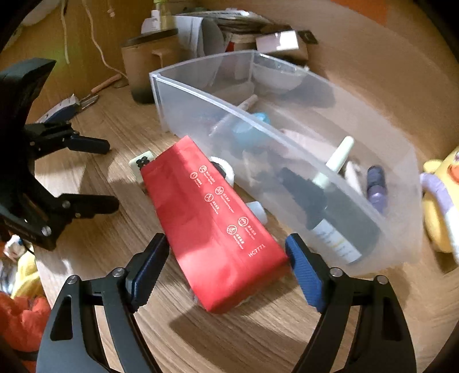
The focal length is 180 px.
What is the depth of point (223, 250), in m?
0.096
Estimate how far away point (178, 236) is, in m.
0.106
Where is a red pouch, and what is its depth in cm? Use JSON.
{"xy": [227, 255], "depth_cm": 9.4}
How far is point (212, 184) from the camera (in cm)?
12.0
